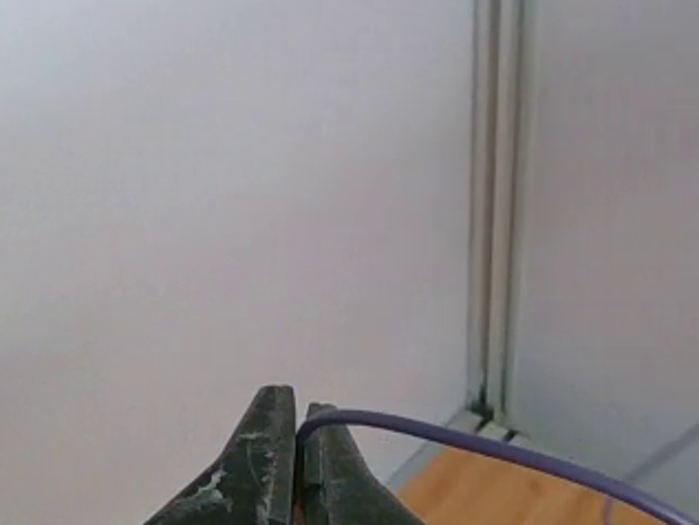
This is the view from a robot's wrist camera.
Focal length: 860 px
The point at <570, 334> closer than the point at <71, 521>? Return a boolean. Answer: False
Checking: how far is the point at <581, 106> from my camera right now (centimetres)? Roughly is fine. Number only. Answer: 68
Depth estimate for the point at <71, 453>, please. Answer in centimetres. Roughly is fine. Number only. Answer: 47
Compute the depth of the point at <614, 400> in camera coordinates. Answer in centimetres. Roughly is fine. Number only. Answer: 78
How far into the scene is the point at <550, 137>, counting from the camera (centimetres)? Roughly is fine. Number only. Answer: 71
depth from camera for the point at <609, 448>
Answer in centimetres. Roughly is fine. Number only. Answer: 81
